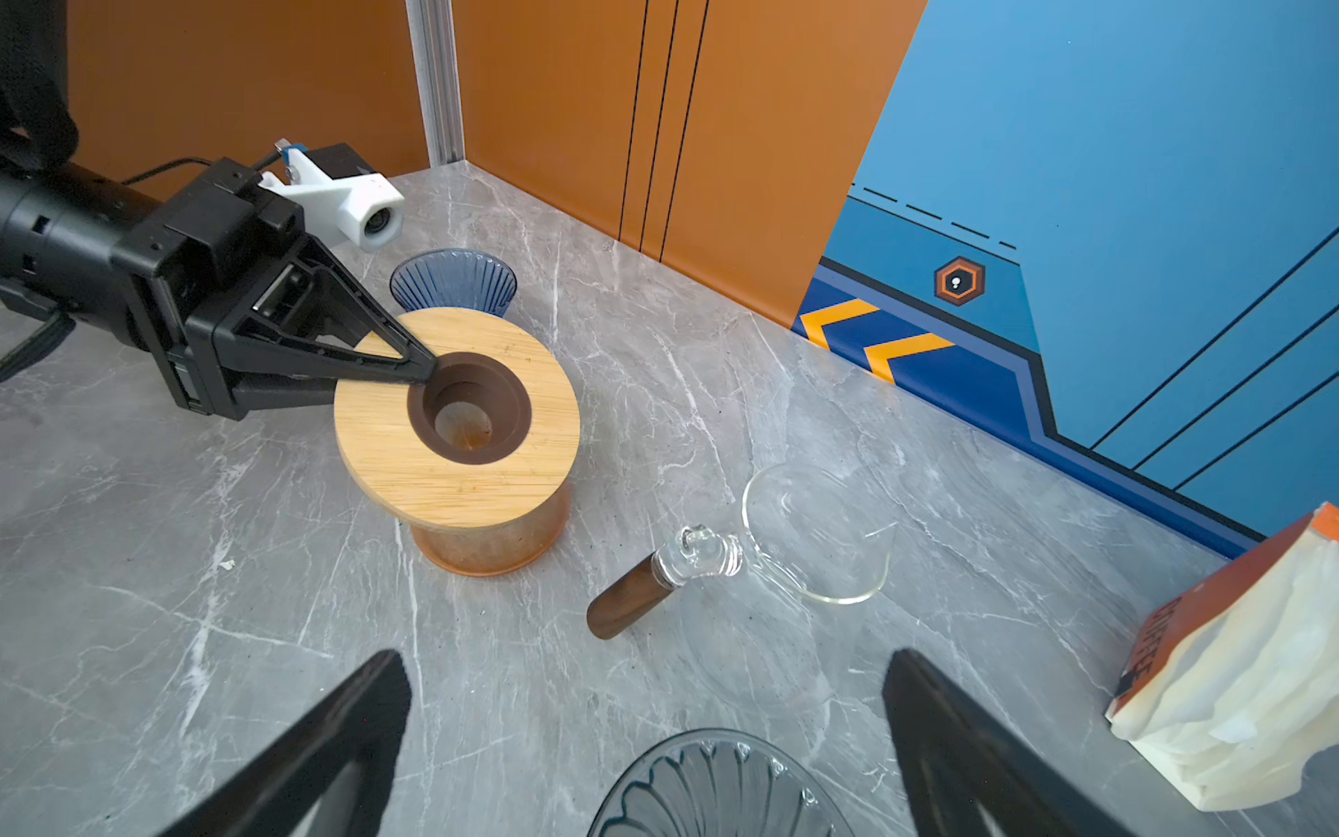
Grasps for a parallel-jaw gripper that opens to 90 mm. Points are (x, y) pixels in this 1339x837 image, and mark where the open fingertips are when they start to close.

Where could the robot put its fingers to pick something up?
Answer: [[802, 617], [807, 575]]

